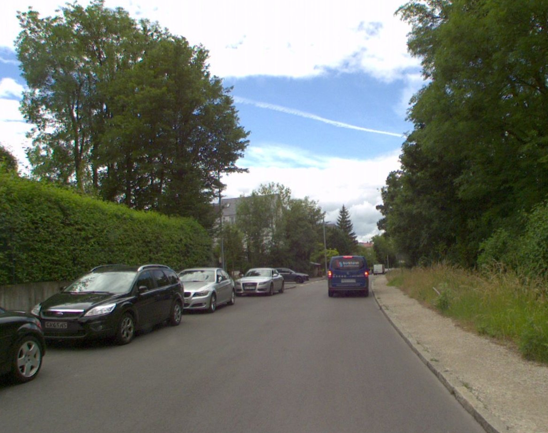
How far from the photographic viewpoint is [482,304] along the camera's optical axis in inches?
350

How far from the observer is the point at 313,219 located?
59.4 m

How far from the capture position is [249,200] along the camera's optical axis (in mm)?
52052

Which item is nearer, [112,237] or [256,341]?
[256,341]

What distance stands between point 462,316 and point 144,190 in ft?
71.5

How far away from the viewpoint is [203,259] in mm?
23855

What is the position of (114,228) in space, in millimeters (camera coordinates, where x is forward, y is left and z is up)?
(15809, 5297, -465)

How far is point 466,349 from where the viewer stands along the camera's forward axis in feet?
23.0

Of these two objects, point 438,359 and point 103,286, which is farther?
point 103,286

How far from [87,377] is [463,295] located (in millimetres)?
8253

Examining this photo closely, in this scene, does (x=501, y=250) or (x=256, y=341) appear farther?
(x=501, y=250)

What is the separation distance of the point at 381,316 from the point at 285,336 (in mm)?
4234

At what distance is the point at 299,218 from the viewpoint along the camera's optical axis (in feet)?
177

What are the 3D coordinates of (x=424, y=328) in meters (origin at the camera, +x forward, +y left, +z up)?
(9.36, -3.25, -2.39)

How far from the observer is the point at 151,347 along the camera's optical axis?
8329 mm

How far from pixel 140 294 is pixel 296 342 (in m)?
3.44

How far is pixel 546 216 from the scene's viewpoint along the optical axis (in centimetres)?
943

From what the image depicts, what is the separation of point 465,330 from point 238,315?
683 cm

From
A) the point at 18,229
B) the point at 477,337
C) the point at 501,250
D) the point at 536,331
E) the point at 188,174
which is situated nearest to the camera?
the point at 536,331

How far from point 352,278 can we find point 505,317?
42.6ft

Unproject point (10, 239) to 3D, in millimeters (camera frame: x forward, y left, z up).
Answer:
(10968, 5986, -579)

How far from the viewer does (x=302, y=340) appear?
345 inches

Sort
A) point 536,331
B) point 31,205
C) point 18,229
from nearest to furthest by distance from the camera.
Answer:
point 536,331
point 18,229
point 31,205
